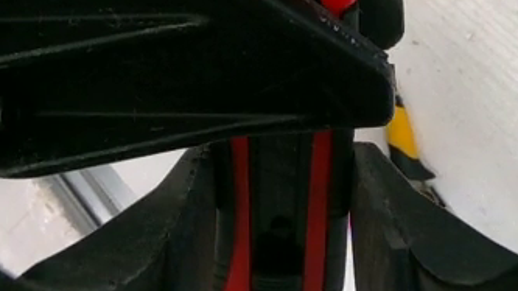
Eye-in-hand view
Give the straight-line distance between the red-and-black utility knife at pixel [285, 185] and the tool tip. 1.0 in.
